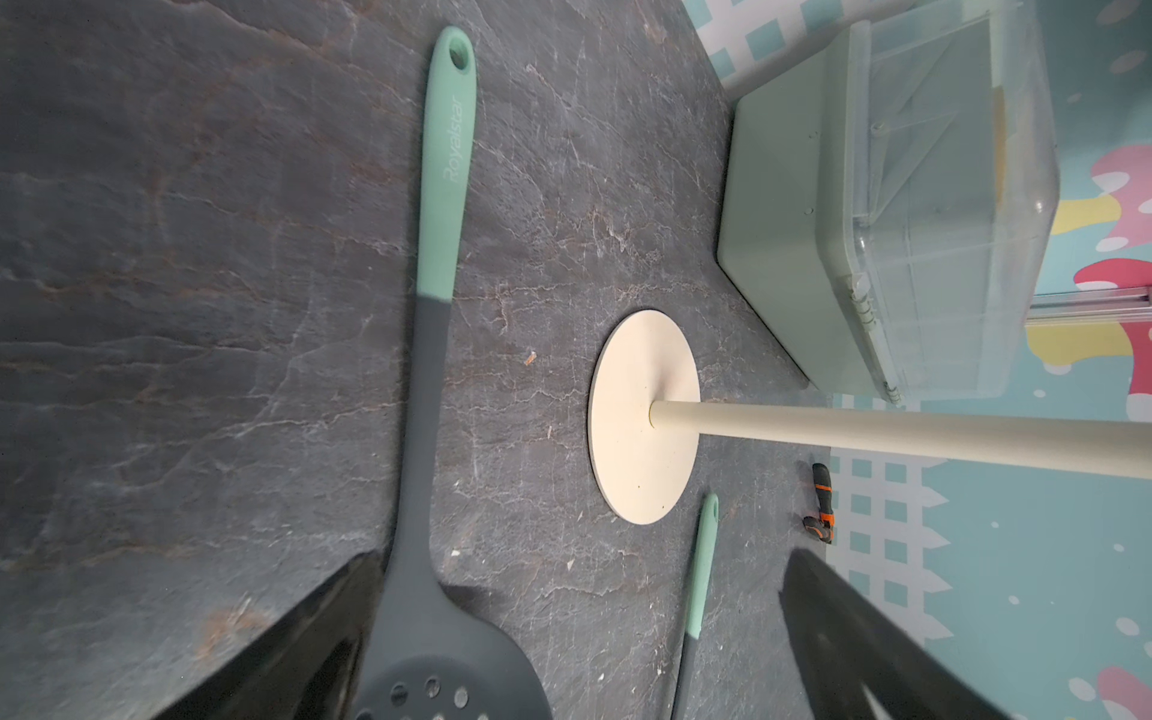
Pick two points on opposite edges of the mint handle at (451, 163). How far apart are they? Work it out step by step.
Real size ≈ 1.9 cm
Opposite edges: (422, 162), (469, 165)
Size in the image = √((469 − 422)² + (165 − 162)²) = 47 px
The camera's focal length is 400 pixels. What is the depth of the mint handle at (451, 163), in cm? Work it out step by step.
Distance = focal length × real size / size in the image = 400 × 1.9 / 47 = 16.2 cm
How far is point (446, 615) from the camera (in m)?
0.17
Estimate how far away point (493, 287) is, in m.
0.20
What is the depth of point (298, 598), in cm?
13.3
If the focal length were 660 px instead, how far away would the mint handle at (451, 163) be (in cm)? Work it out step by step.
Distance = focal length × real size / size in the image = 660 × 1.9 / 47 = 26.7 cm
